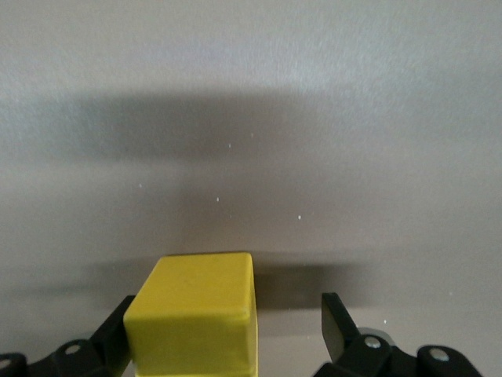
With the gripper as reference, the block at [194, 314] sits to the left.
